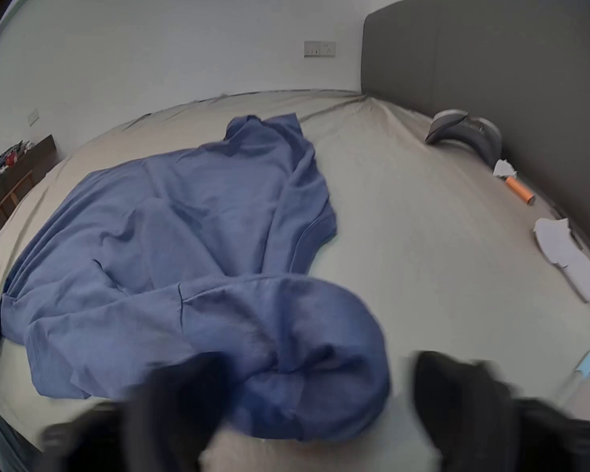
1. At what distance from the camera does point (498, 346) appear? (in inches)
roughly 4.2 in
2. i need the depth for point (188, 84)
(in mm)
roughly 1052 mm
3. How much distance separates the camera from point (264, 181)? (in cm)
roughly 26.8 cm
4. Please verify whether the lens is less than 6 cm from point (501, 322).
no
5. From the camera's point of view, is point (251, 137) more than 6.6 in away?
yes
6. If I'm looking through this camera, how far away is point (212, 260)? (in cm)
roughly 20.2 cm
